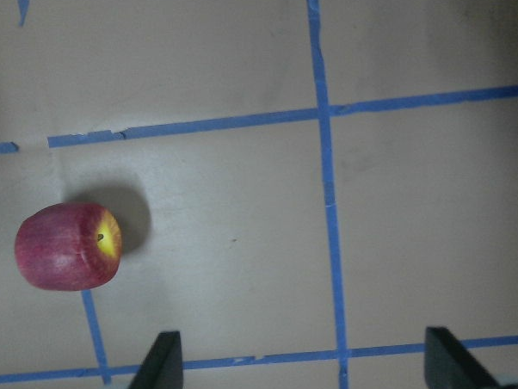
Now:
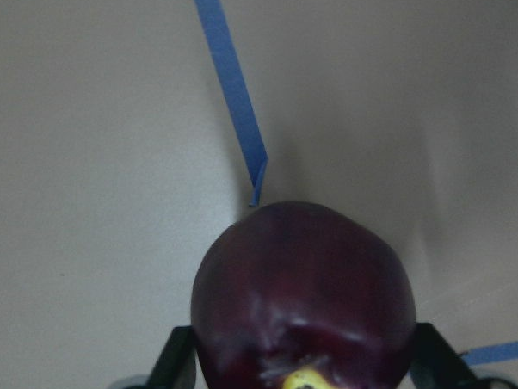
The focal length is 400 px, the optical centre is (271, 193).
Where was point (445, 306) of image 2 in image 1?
[116, 101]
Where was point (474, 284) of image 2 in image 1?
[130, 89]
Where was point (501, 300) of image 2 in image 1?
[143, 100]
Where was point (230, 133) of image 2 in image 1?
out of view
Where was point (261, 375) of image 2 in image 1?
out of view
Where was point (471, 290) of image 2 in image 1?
[128, 92]
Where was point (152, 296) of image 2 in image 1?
out of view
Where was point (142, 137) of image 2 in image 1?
out of view
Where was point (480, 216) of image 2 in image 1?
[131, 50]
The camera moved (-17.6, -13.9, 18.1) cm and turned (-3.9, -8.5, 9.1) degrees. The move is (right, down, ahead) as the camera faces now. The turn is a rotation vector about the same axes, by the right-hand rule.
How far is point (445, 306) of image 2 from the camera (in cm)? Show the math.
Match in image 1: (116, 101)
Lens distortion: small
Without the rotation = (116, 101) rotated by (3.9, 8.5, -9.1) degrees = (165, 97)
Disparity in x = 165 - 445 = -280 px
Pixels from centre = 165 - 271 = -106 px
Depth = (focal length × move right - pixels from centre × move ahead) / disparity = (400 × (-17.6) - (-106) × 18.1) / (-280) = (-7040 - (-1918.6)) / (-280) = -5121.4 / (-280) = 18.3 cm
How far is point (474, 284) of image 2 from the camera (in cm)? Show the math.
Match in image 1: (130, 89)
Lens distortion: small
Without the rotation = (130, 89) rotated by (3.9, 8.5, -9.1) degrees = (176, 83)
Disparity in x = 176 - 474 = -298 px
Pixels from centre = 176 - 271 = -95 px
Depth = (focal length × move right - pixels from centre × move ahead) / disparity = (400 × (-17.6) - (-95) × 18.1) / (-298) = (-7040 - (-1719.5)) / (-298) = -5320.5 / (-298) = 17.9 cm
